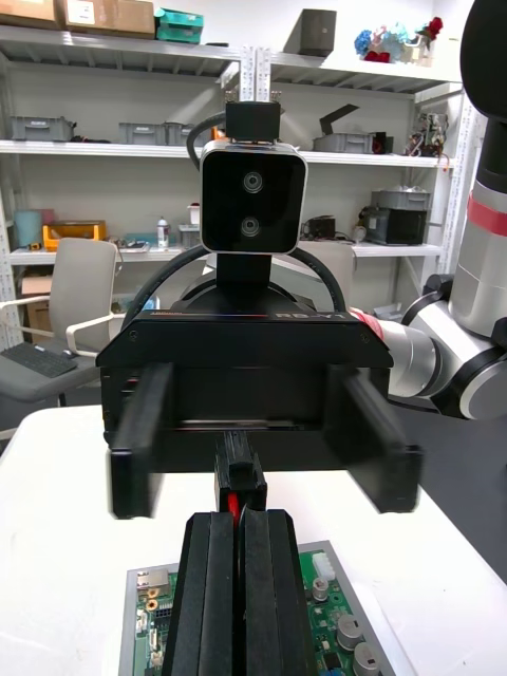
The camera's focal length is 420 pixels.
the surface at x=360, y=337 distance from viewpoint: 0.159 metres
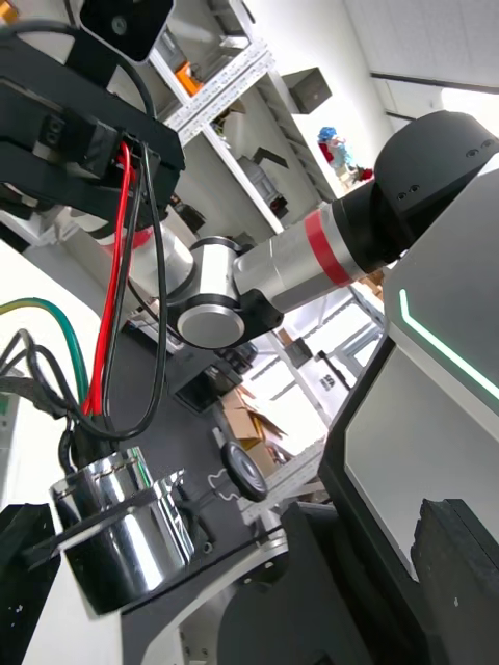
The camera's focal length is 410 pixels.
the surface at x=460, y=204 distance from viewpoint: 0.273 metres
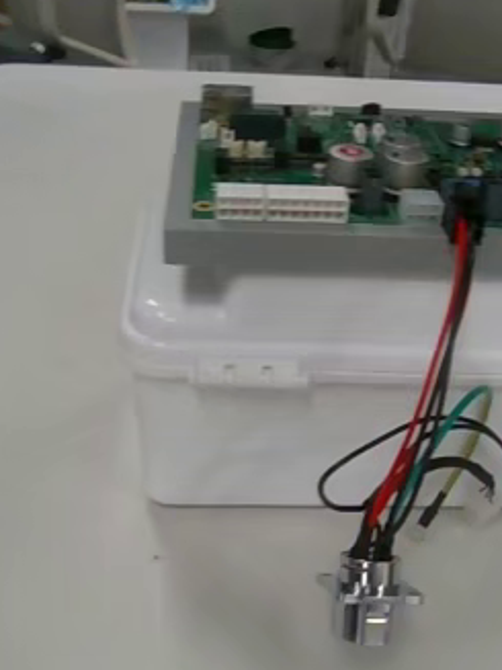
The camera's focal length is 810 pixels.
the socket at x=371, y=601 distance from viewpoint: 0.292 metres
